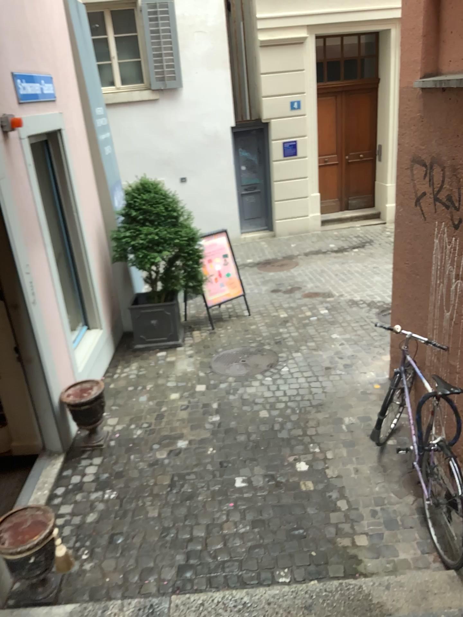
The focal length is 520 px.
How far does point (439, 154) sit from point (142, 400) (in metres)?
3.22

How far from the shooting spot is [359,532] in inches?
124

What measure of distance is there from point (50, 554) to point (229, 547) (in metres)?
1.03

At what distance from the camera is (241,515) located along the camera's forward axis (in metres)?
3.36

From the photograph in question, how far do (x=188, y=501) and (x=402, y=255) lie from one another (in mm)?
2292

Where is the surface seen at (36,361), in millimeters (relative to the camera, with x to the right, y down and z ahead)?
(-1450, 446, 3863)

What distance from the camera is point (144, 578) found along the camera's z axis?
2936 mm

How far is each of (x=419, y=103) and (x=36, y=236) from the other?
2.82m

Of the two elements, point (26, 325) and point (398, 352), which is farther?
point (398, 352)

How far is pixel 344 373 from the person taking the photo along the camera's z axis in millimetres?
4859

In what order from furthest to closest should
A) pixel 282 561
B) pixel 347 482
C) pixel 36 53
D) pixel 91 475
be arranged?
pixel 36 53, pixel 91 475, pixel 347 482, pixel 282 561

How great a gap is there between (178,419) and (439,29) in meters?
3.46

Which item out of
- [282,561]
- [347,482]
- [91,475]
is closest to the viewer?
[282,561]

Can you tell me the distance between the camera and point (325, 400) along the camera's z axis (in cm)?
449

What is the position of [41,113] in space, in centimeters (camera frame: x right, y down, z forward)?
(-156, -155, 426)

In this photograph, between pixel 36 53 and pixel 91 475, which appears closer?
pixel 91 475

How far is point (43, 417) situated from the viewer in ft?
13.2

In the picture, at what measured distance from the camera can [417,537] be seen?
10.0 feet

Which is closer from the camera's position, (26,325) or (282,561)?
(282,561)

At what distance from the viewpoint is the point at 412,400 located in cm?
354

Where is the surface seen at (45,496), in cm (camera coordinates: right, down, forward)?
(-132, 139, 369)

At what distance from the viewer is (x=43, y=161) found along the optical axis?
429cm

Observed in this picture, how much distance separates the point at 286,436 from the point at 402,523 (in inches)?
44.8
